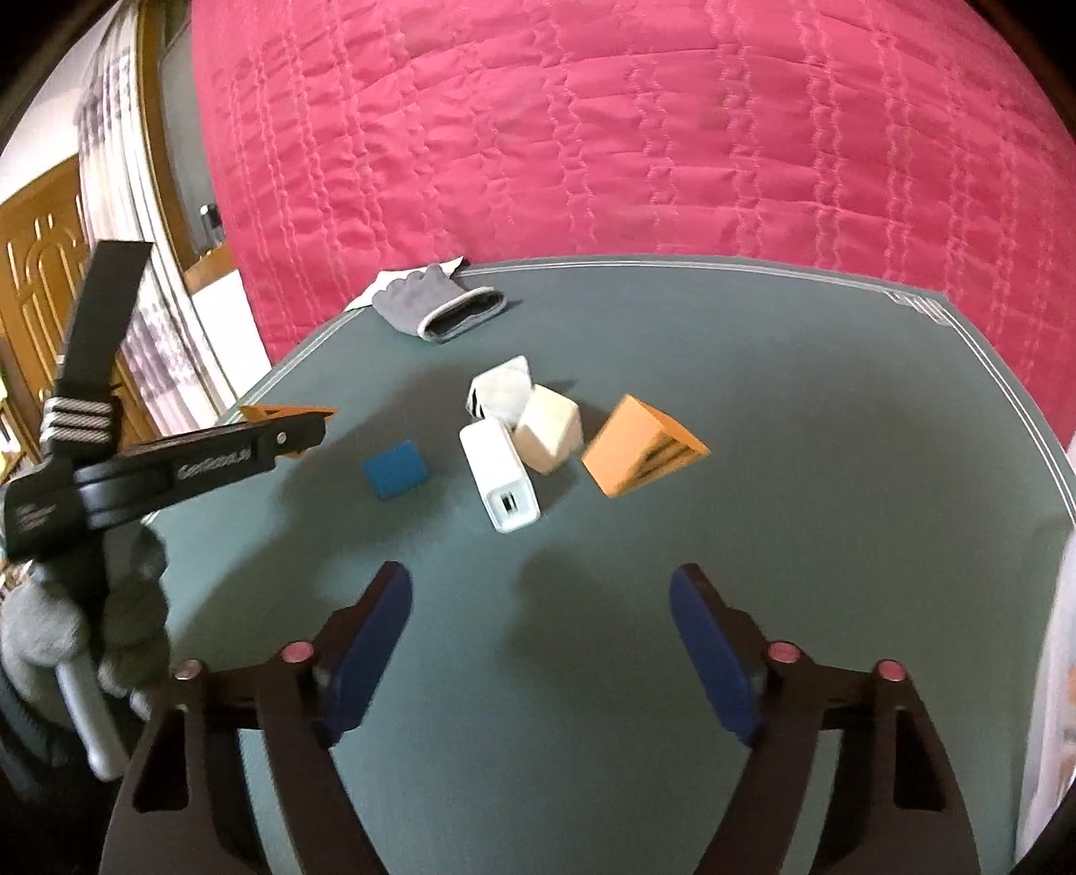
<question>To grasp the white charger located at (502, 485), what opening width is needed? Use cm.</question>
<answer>2.1 centimeters.</answer>
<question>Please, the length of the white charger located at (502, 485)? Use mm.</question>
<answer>53 millimeters.</answer>
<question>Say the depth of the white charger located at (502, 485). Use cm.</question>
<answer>16.5 centimeters.</answer>
